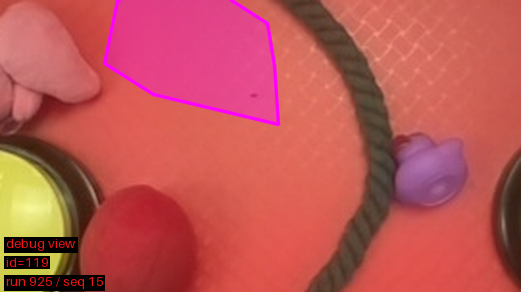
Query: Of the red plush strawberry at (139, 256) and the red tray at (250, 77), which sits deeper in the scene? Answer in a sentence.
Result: That would be the red tray.
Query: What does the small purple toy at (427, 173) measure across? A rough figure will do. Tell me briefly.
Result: Probably around 3 cm.
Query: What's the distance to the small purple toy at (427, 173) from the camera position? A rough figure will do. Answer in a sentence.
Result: The camera is 26 cm from the small purple toy at (427, 173).
